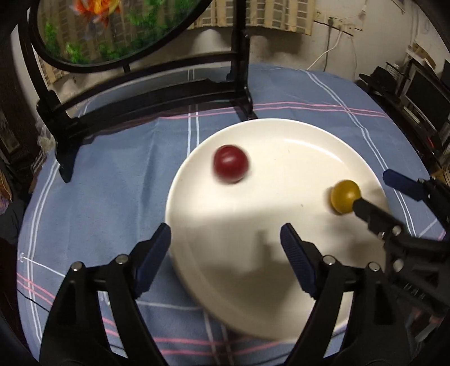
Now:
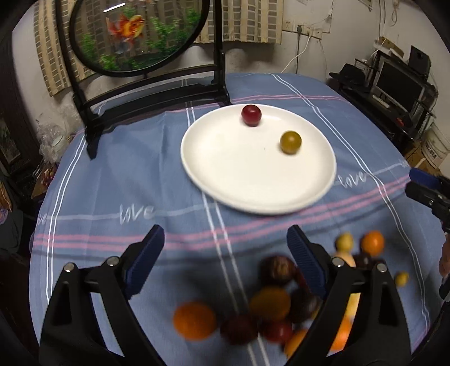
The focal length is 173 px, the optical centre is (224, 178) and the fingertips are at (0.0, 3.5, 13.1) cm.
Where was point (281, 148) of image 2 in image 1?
[332, 206]
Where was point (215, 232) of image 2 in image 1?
[214, 343]
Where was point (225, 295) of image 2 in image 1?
out of view
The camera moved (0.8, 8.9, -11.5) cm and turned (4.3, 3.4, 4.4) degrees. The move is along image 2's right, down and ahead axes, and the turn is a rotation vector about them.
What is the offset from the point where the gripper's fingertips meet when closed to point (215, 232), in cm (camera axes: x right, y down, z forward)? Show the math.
In image 1: (214, 343)
Lens distortion: too large to triangulate
Depth ≈ 20.6 cm
Right of the camera ≈ -1.1 cm
Down from the camera ≈ 6.7 cm
From the fingertips = (right, down, depth) - fingertips = (-1.1, 6.7, 20.6) - (0.0, 3.5, 13.1) = (-1.1, 3.2, 7.5) cm
Between the fingers? no
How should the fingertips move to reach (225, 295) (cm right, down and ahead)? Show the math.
In image 1: out of view, so can't triangulate
Depth ≈ 16.1 cm
Right of the camera ≈ 0.1 cm
Down from the camera ≈ 13.1 cm
From the fingertips = (right, down, depth) - fingertips = (0.1, 13.1, 16.1) - (0.0, 3.5, 13.1) = (0.1, 9.6, 3.0) cm
Between the fingers? no
